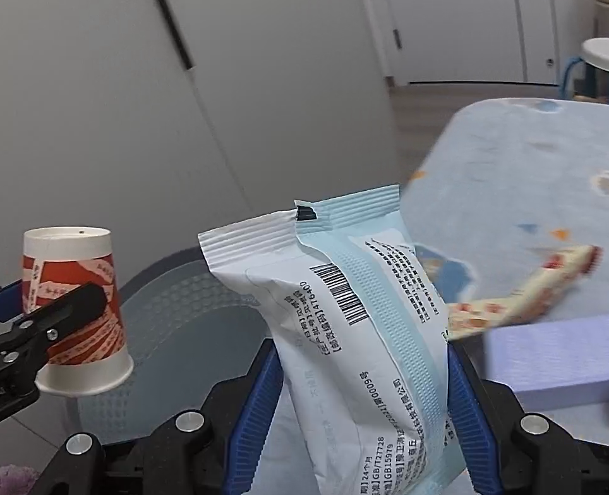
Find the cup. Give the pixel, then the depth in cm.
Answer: column 95, row 346, 17.9 cm
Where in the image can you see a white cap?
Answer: I can't see the white cap here.
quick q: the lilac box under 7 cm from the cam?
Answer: no
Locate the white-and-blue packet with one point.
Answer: column 362, row 352
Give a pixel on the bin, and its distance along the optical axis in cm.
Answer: column 186, row 326, 47.0 cm
